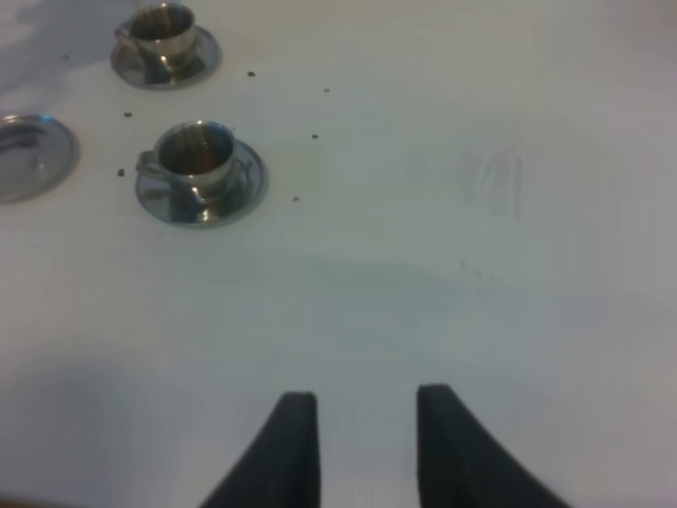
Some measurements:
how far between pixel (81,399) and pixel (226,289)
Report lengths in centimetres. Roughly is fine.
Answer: Somewhere around 12 cm.
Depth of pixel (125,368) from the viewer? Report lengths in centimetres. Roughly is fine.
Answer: The camera is 42 cm from pixel (125,368).
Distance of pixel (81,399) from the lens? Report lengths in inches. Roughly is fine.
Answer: 16 in from the camera.
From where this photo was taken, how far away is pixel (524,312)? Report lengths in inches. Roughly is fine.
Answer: That's 17 in.
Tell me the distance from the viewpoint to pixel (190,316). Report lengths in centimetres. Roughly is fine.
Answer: It's about 44 cm away.
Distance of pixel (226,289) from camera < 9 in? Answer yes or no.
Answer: no
